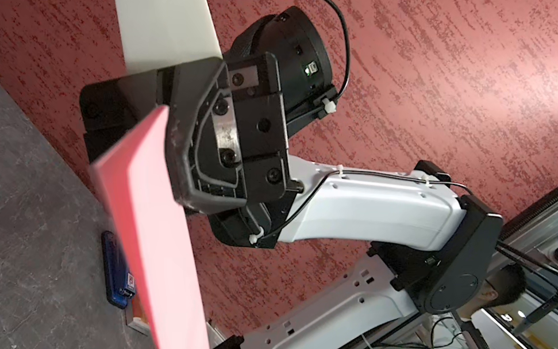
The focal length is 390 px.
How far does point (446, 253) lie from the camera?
0.421 m

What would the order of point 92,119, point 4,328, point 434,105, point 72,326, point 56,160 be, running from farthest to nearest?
point 434,105, point 56,160, point 72,326, point 4,328, point 92,119

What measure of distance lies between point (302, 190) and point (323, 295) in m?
0.202

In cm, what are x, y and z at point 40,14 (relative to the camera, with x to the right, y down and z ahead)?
(-45.6, -29.2, 67.1)

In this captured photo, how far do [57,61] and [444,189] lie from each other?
0.678 m

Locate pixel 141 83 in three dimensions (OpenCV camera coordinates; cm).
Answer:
(-6.2, -3.9, 16.7)

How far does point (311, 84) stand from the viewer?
0.284m

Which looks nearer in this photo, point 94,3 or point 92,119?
point 92,119

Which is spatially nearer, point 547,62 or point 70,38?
point 70,38

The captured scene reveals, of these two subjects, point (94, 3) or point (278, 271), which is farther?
point (278, 271)

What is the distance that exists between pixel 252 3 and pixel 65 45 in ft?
1.185

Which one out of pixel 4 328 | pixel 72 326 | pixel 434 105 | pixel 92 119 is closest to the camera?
pixel 92 119

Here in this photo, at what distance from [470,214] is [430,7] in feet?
1.484

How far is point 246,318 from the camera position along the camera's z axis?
817mm

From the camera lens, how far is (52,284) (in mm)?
457

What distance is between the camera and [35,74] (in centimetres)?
68.7

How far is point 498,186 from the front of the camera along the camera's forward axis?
2.674 ft

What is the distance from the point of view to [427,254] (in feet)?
1.405

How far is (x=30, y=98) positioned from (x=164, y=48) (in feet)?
2.272

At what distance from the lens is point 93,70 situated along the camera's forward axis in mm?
699

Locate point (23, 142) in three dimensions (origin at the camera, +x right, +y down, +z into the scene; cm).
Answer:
(-45.1, -5.5, 60.7)

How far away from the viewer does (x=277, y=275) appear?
80.7 centimetres

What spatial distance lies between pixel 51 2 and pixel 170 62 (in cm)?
67.5
